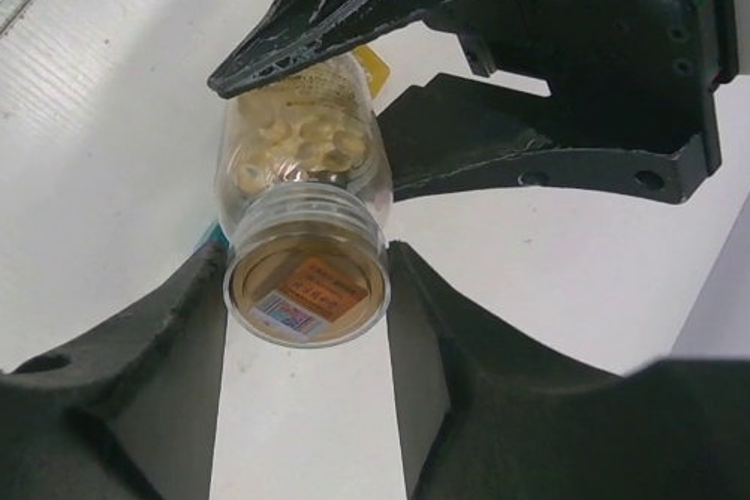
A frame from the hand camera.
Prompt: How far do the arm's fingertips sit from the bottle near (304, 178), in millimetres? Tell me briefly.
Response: Measured from the fingertips, the bottle near (304, 178) is 20 mm away.

